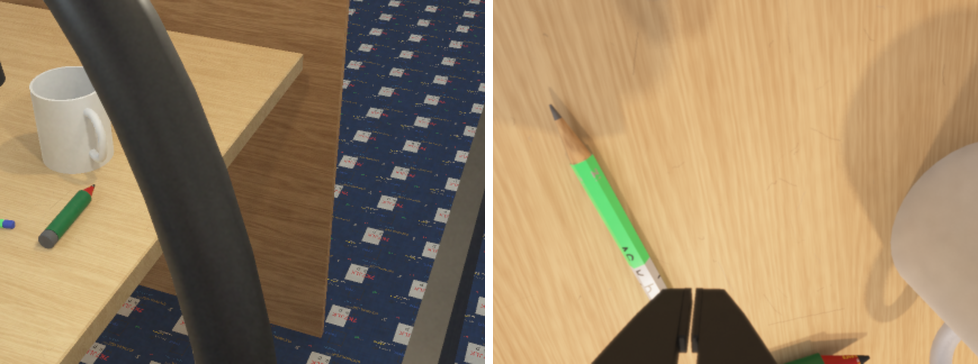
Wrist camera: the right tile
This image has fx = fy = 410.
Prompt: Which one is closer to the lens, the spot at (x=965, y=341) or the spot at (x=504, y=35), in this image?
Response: The spot at (x=504, y=35)

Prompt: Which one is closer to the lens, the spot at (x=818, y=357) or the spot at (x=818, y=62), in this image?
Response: The spot at (x=818, y=62)

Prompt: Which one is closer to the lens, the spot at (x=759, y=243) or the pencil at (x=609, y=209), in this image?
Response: The pencil at (x=609, y=209)

